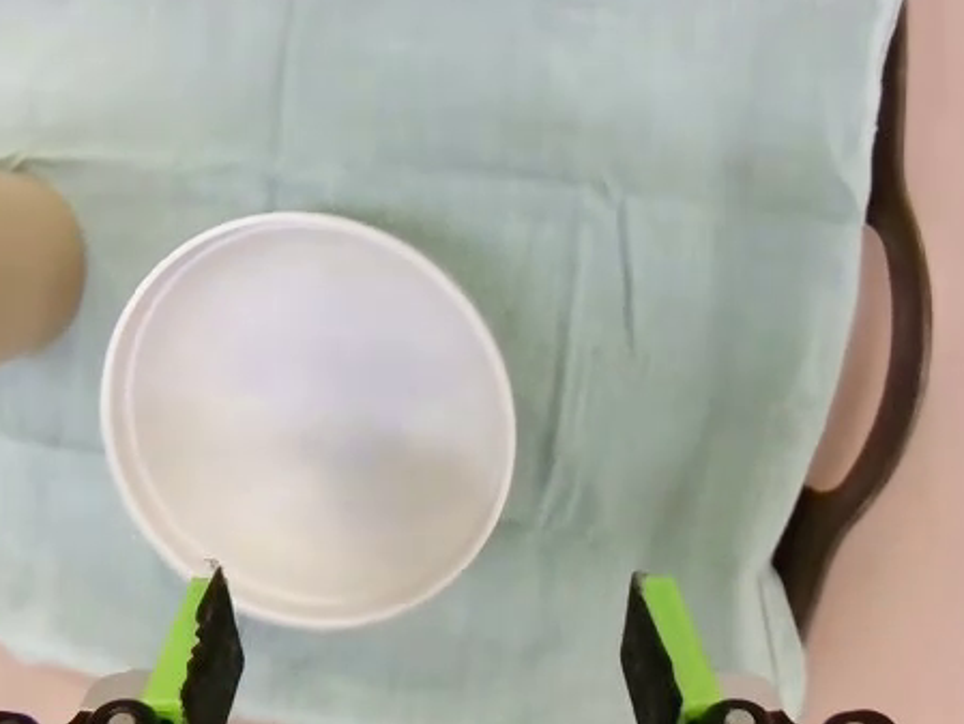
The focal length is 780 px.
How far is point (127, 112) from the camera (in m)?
0.241
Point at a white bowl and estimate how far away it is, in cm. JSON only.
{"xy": [308, 415], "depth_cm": 24.9}
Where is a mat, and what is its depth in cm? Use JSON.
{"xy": [582, 106], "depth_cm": 21.8}
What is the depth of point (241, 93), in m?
0.234
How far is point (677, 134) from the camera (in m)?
0.215
